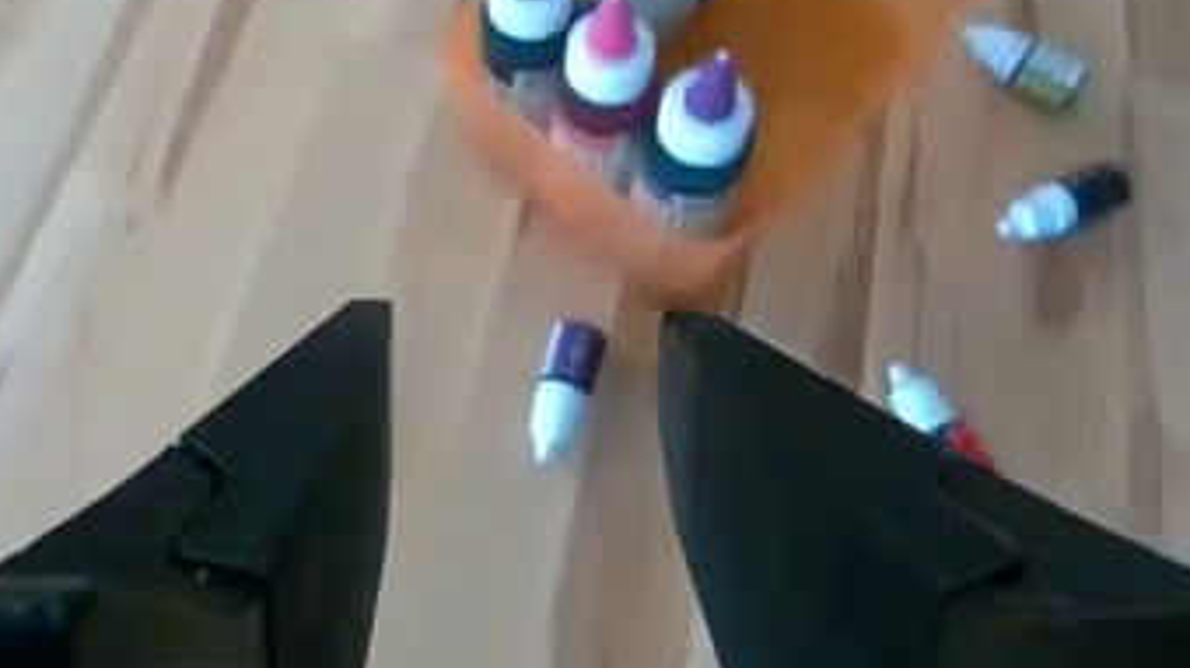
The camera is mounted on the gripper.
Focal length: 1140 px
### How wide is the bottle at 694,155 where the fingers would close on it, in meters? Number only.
0.028

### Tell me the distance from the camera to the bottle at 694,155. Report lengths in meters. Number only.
0.341

